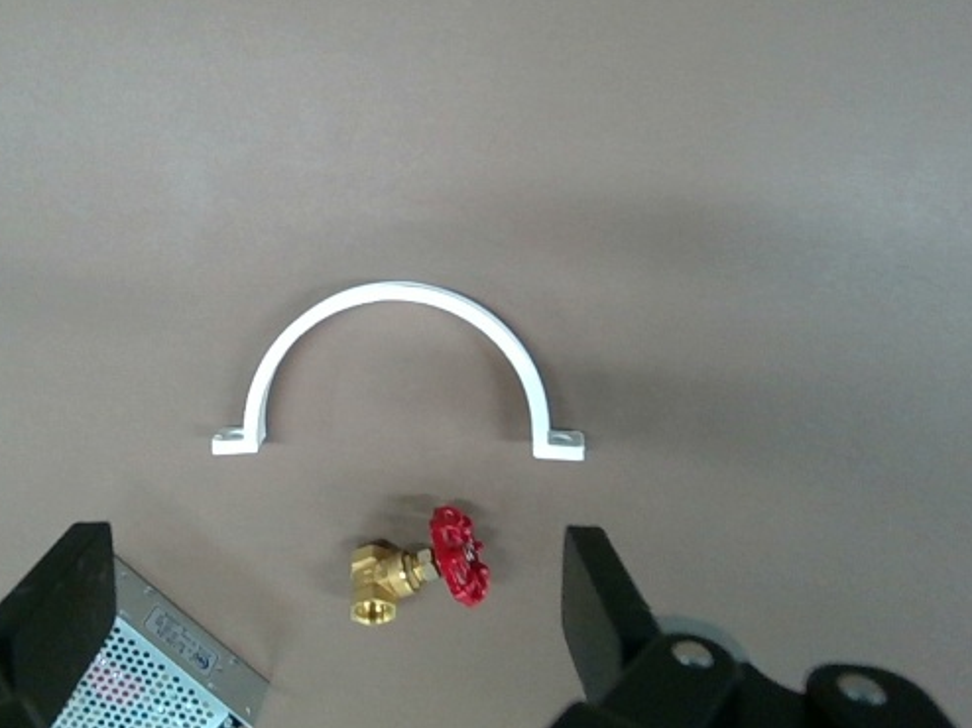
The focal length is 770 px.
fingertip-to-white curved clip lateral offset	right 3.8 inches
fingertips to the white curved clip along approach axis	9.1 inches
